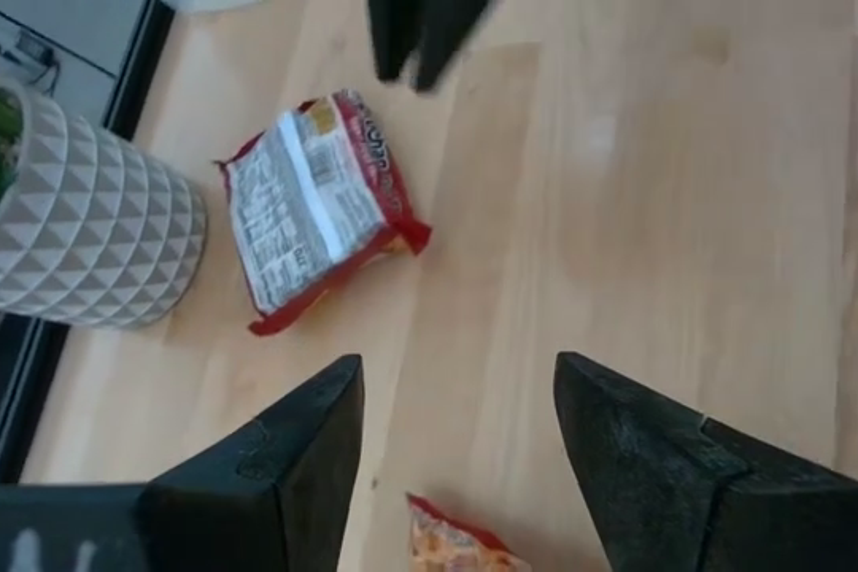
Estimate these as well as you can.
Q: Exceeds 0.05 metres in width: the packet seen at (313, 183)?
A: yes
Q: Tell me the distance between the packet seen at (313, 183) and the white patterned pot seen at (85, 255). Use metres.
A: 0.138 metres
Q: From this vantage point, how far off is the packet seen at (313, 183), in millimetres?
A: 286 millimetres
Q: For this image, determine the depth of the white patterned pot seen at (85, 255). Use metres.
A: 0.292 metres
